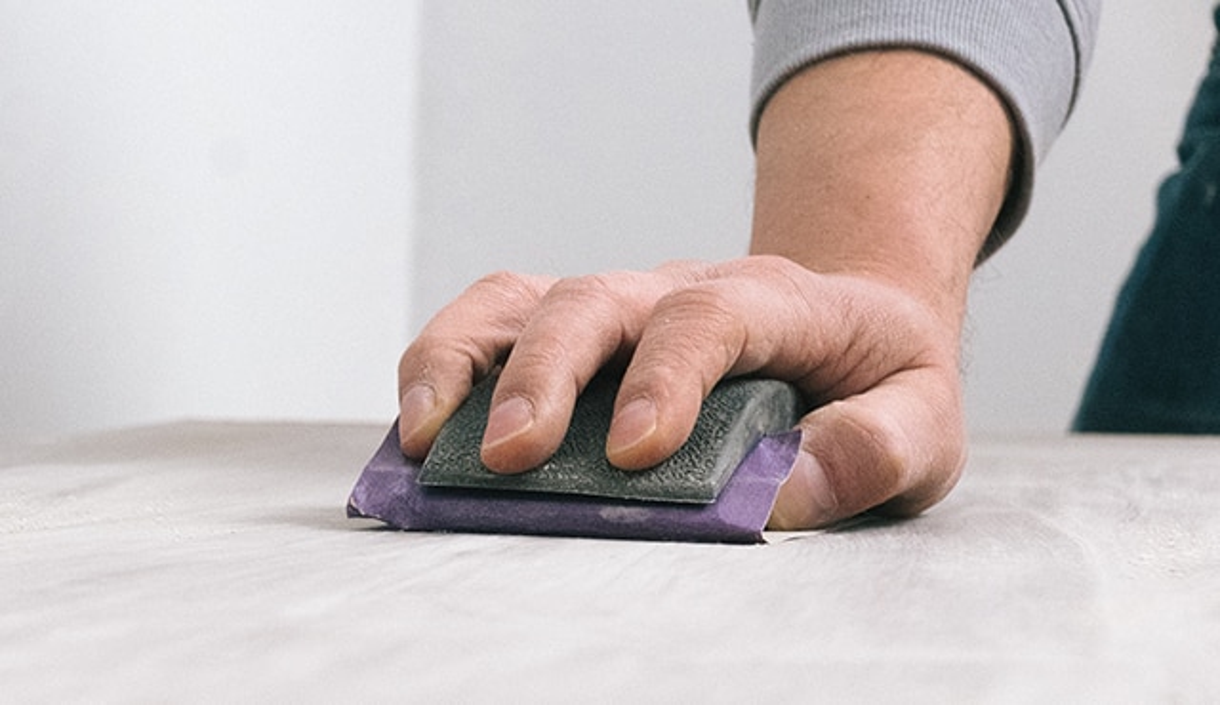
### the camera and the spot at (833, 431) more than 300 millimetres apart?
yes

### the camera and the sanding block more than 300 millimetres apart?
yes

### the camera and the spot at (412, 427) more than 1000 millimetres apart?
no

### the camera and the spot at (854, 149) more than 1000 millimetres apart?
no

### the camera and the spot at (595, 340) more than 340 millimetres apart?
yes

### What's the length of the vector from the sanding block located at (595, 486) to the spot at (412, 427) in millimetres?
around 64 millimetres

